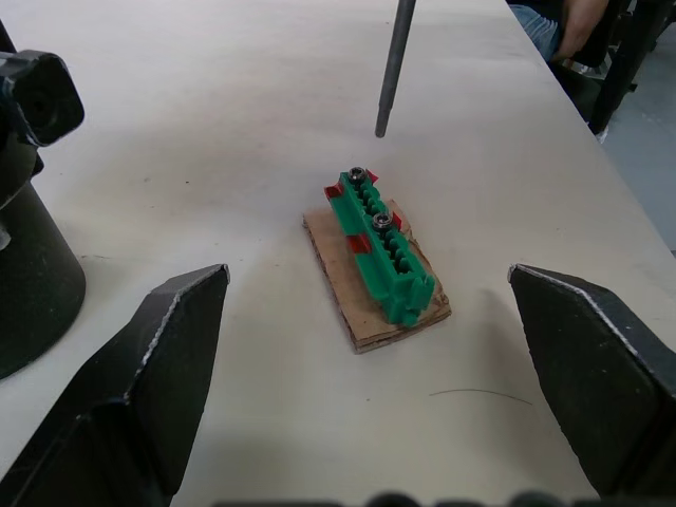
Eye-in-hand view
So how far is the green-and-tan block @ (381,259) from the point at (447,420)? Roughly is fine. 4 centimeters
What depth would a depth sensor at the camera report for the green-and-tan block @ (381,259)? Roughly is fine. 10 centimeters
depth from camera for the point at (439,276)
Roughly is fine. 11 centimeters
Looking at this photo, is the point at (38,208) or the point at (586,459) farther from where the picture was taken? the point at (38,208)
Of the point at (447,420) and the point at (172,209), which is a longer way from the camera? the point at (172,209)
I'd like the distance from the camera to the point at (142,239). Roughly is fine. 12 centimeters
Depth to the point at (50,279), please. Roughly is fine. 9 centimeters
